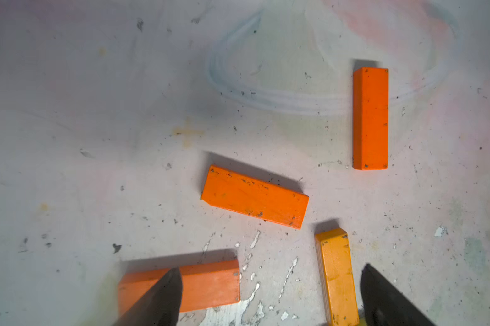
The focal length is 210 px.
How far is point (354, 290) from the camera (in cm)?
20.1
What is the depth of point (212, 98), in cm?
17.8
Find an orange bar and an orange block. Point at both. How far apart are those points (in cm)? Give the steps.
Orange bar: pixel (332, 248), depth ≈ 19.5 cm
Orange block: pixel (242, 194), depth ≈ 17.4 cm
Gap across the image ≈ 9.5 cm
Depth gap = 19.5 - 17.4 = 2.1 cm
Distance = sqrt(gap across the image^2 + depth gap^2) = sqrt(9.5^2 + 2.1^2) = 9.7 cm
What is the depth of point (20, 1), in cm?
14.7
